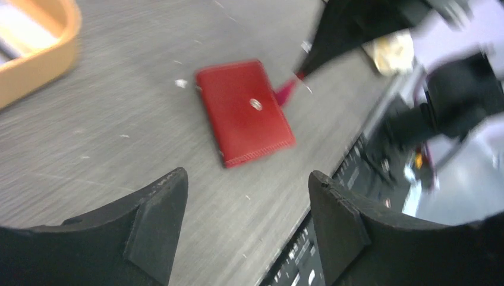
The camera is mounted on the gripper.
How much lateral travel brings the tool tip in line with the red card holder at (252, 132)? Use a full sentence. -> For the fingers to line up with the red card holder at (252, 132), the hand should shift 4 mm right.
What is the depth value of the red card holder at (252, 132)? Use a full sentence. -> The scene depth at the red card holder at (252, 132) is 255 mm.
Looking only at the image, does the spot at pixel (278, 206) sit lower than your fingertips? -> Yes.
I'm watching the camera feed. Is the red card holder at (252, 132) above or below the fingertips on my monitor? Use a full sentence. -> The red card holder at (252, 132) appears above the fingertips in the picture.
